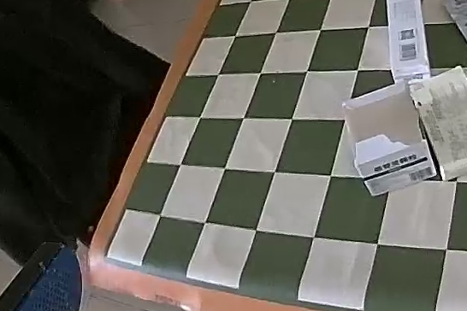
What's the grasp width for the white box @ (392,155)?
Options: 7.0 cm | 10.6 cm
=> 7.0 cm
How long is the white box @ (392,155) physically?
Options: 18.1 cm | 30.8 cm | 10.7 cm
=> 10.7 cm
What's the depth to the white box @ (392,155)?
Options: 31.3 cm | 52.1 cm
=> 52.1 cm
